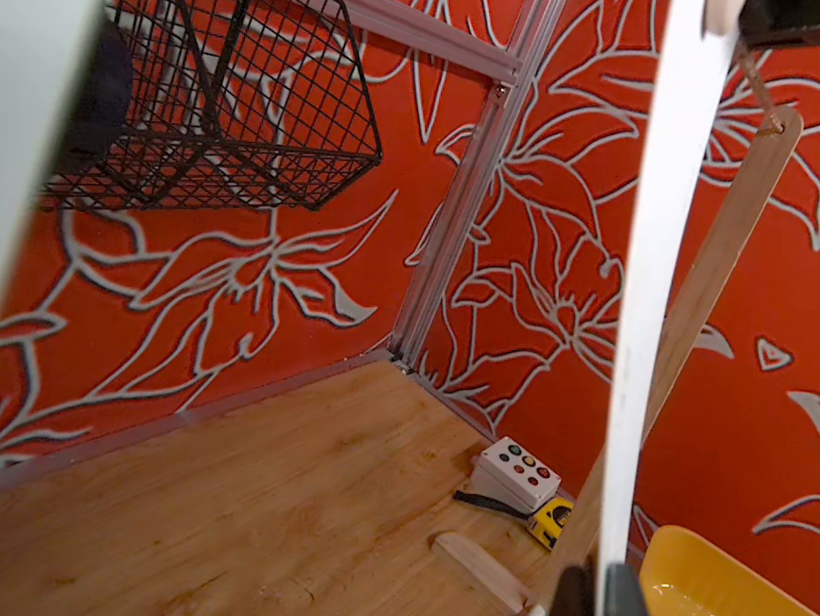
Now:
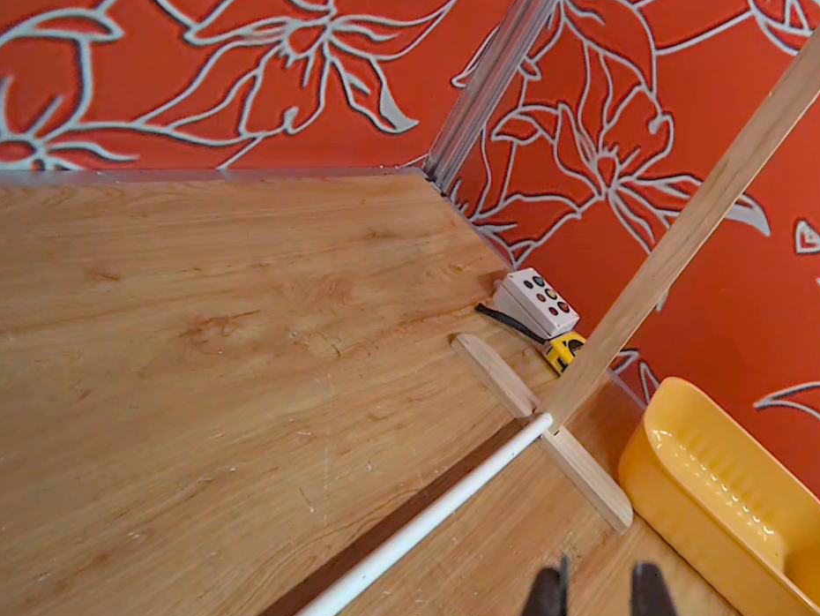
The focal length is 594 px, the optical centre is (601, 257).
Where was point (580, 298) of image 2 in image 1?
[560, 455]
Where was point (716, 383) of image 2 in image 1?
[709, 517]
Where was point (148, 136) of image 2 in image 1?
[101, 405]
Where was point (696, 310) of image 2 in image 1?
[677, 442]
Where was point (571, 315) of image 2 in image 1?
[553, 479]
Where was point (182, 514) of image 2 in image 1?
out of view
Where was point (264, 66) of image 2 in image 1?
[213, 307]
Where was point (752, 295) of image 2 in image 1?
[728, 418]
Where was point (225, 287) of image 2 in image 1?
[188, 554]
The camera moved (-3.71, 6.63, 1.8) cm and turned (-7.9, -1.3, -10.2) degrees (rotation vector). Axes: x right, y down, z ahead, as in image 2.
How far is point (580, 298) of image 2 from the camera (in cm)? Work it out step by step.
In image 1: (560, 455)
Lens distortion: small, but non-square pixels can throw off triangulation
Depth by eye ~ 80.9 cm
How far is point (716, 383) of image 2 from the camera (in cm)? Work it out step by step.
In image 1: (709, 517)
Lens distortion: small, but non-square pixels can throw off triangulation
Depth by eye ~ 74.8 cm
